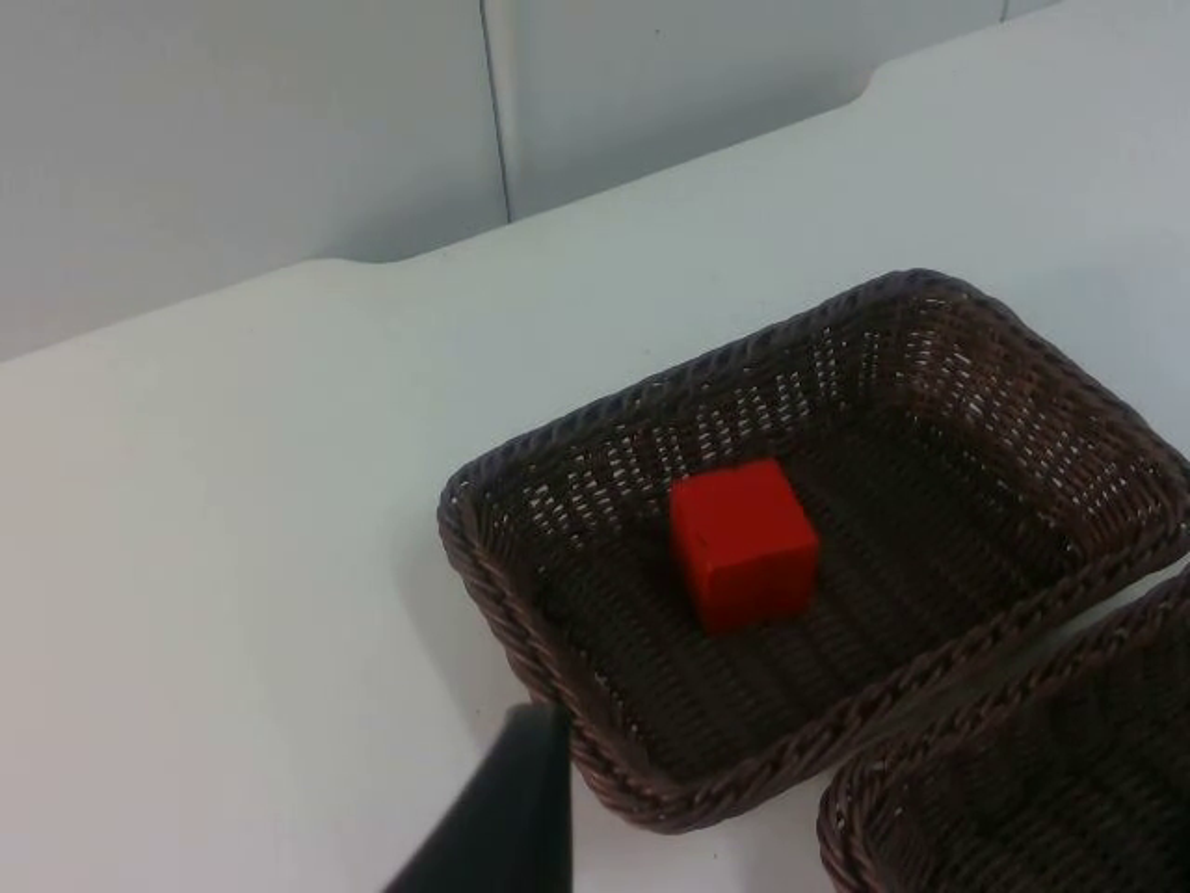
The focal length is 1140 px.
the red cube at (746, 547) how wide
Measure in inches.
2.3 in
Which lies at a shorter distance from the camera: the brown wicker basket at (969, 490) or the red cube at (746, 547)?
the red cube
